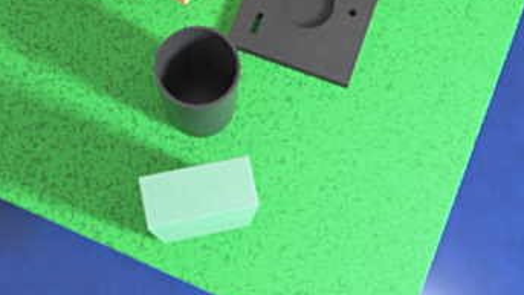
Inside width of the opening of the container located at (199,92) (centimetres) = 6.4
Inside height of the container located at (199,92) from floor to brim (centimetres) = 10.4
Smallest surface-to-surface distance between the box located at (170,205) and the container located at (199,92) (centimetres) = 5.1
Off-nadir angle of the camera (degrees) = 13
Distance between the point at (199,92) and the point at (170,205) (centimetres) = 19.4
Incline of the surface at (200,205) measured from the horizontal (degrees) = 0
